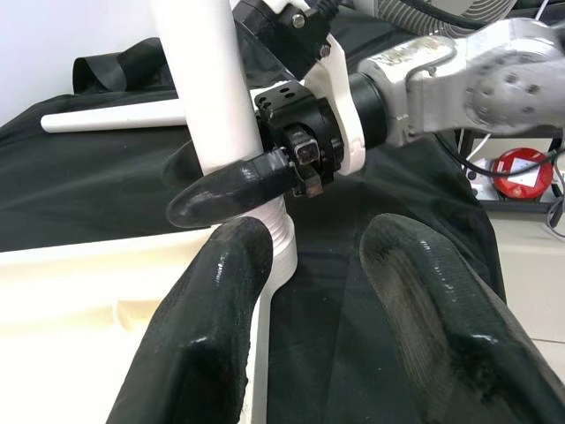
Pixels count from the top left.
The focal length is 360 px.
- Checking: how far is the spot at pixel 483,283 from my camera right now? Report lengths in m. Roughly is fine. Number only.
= 0.07
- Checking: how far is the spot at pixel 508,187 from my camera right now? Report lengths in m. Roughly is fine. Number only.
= 1.01
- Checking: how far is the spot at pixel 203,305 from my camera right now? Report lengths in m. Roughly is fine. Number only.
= 0.06
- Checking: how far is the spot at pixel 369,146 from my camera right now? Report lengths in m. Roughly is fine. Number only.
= 0.22
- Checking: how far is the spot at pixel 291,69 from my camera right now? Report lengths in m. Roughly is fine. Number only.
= 0.19
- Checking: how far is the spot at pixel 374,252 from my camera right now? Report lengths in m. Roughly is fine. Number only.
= 0.09
